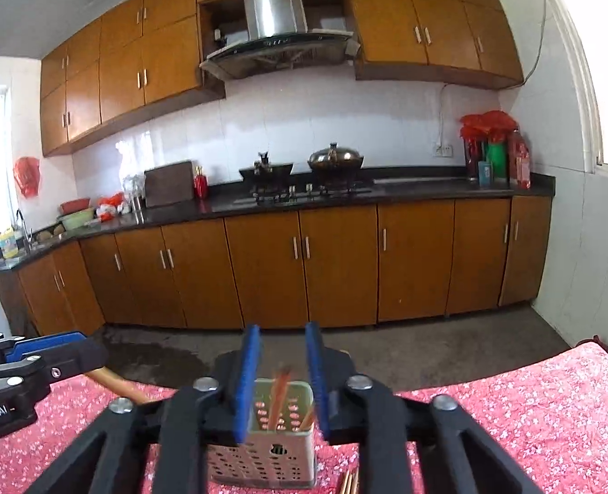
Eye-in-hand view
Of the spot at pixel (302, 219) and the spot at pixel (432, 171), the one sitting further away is the spot at pixel (432, 171).
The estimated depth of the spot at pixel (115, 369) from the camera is 123cm.
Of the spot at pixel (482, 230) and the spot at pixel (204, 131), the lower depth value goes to the spot at pixel (482, 230).
